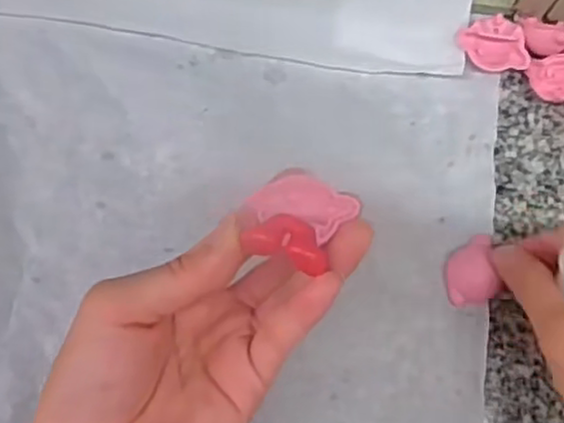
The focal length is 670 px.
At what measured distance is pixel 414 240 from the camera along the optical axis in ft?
1.134

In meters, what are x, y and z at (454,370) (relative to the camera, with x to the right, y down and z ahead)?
(0.088, 0.081, 0.334)

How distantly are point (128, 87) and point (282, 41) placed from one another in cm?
8.6

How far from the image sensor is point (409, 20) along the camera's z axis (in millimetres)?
356

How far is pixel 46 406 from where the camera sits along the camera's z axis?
226 millimetres

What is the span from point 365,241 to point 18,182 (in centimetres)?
20.0

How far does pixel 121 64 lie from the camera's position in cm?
35.8

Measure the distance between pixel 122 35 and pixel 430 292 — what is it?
213mm

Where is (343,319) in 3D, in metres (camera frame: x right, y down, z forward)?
(0.032, 0.056, 0.339)

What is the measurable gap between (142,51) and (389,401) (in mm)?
224

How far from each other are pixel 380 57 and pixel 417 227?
93mm

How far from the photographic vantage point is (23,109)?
1.155 ft

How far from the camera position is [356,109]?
35.8 centimetres

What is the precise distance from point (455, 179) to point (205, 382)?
0.591 feet

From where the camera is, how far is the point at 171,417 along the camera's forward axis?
231mm

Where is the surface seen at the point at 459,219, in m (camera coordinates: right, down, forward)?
(0.093, 0.005, 0.347)

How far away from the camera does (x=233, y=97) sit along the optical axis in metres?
0.358

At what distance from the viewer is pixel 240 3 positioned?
1.190 feet
